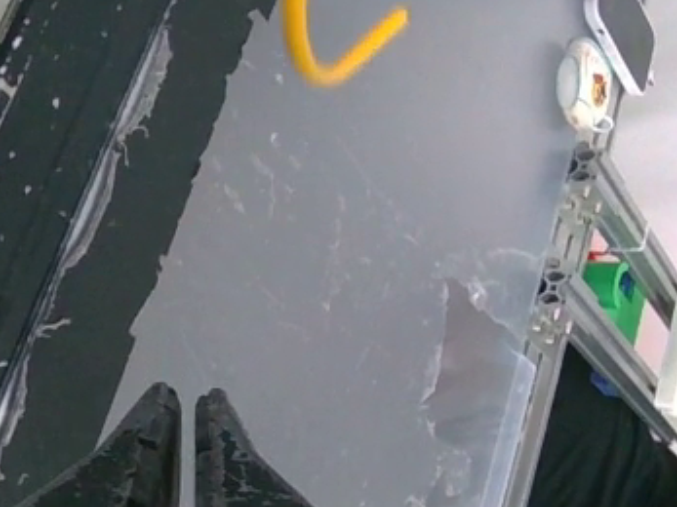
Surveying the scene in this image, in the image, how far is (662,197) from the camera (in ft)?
5.80

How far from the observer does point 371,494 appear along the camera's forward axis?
0.55 m

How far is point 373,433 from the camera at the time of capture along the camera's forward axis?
0.55 metres

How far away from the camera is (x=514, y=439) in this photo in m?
0.71

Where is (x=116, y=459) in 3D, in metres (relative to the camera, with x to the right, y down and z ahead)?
(-0.027, 0.025, 0.100)

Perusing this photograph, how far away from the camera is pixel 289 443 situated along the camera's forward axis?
48.7cm

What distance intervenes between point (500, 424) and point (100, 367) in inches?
15.99

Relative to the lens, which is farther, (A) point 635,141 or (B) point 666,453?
(A) point 635,141

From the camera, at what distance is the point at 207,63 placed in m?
0.43

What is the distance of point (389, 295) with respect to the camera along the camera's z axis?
0.56 metres

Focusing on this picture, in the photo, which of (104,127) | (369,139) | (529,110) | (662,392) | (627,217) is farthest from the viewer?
(662,392)

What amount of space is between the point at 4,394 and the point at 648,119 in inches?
54.00

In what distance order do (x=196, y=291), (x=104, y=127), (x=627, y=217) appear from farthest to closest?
(x=627, y=217) → (x=196, y=291) → (x=104, y=127)

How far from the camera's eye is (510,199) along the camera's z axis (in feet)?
2.27

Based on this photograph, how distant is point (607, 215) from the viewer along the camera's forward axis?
82.6 centimetres

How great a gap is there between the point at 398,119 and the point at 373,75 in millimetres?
39

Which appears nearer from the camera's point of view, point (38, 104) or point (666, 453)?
point (38, 104)

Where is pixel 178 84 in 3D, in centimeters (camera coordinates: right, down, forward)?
(-7.9, -8.3, 41.2)

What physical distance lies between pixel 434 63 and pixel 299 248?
18.8 centimetres

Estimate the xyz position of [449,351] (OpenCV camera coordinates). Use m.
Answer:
(0.079, 0.072, 0.625)

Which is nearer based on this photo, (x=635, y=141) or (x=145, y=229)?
(x=145, y=229)

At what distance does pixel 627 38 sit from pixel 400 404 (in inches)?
17.88

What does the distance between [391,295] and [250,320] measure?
5.29 inches
